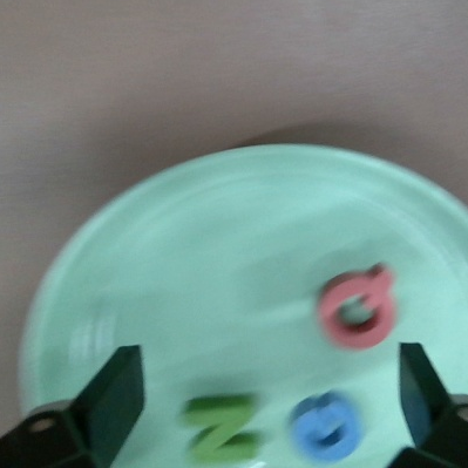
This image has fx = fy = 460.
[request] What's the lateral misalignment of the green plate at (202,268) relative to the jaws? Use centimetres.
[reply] left: 3 cm
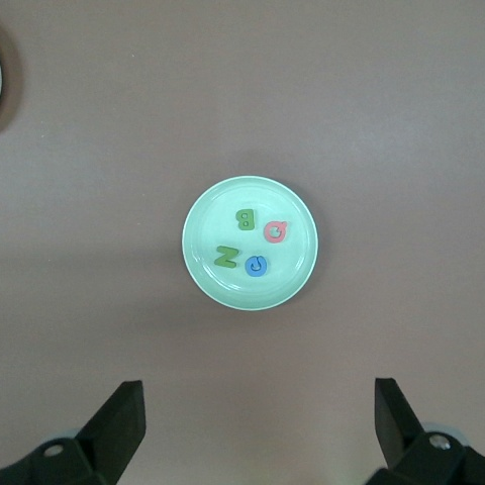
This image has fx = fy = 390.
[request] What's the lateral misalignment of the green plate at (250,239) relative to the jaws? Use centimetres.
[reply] left: 4 cm
